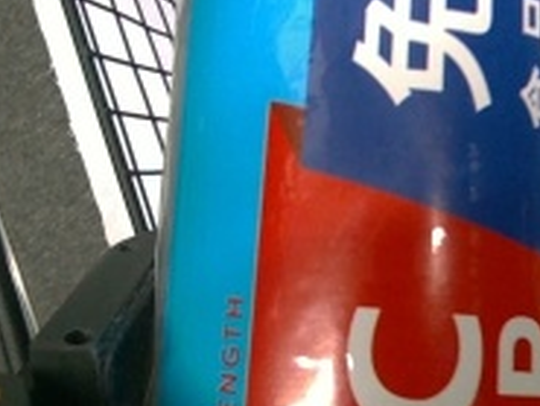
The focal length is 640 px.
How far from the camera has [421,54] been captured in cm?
6.3

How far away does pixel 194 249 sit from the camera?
0.220 ft

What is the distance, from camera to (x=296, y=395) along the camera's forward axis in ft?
0.20

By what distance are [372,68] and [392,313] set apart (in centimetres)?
2.4

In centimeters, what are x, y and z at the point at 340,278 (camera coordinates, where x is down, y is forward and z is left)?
(0.7, 6.1, -0.7)

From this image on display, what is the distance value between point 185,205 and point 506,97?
0.116 feet

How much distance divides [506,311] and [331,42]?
3.2cm

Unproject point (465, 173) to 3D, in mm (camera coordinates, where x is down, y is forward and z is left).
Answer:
(-3, 62, -19)

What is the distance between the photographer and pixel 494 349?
59 mm

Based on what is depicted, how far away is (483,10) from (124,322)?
0.05 m

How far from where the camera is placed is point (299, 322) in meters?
0.06

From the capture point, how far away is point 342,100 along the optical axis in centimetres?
6.4

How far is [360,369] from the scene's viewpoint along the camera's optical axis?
59mm

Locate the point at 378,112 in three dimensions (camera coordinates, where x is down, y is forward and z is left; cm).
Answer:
(-0.9, 6.3, -1.1)

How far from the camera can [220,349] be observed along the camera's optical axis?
0.06 m

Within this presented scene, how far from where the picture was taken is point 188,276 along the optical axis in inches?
2.64
